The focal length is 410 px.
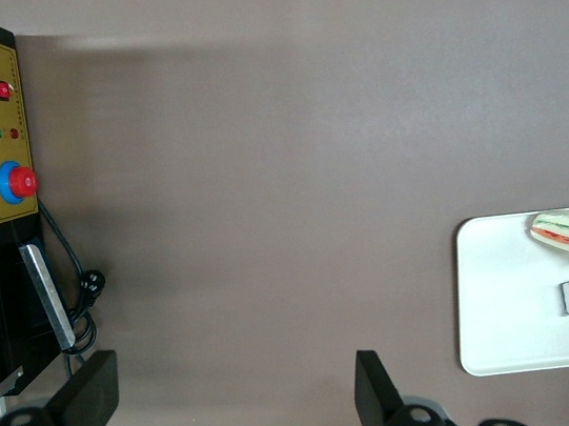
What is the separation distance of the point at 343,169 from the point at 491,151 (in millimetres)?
220

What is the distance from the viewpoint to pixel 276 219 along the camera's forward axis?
1.966 ft

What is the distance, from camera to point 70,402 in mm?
103

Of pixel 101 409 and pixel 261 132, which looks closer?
pixel 101 409

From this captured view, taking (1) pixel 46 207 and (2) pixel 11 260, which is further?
(1) pixel 46 207

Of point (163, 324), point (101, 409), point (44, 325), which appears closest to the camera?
point (101, 409)

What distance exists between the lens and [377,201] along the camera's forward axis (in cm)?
60.1

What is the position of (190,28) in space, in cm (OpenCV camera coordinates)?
(-12.8, -25.2, 55.3)

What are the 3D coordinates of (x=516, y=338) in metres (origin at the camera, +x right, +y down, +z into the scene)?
(0.366, 0.197, 0.644)

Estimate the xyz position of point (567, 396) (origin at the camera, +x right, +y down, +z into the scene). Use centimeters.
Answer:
(46.1, 29.8, 66.9)

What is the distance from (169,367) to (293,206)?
0.314 m

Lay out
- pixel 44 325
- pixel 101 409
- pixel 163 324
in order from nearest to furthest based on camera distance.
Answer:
pixel 101 409
pixel 44 325
pixel 163 324

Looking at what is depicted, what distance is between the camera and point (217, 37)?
0.557 metres

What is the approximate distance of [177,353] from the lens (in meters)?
0.623

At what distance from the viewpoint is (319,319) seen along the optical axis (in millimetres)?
628

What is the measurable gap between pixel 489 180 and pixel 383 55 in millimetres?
241

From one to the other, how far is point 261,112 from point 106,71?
0.720 ft

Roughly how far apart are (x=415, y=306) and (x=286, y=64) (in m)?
0.409

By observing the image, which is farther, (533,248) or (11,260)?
(533,248)

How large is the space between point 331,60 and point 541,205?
380 millimetres

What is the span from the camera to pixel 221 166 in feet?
1.911

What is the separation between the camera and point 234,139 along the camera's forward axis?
578 mm

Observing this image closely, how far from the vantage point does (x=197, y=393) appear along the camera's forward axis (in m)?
0.635
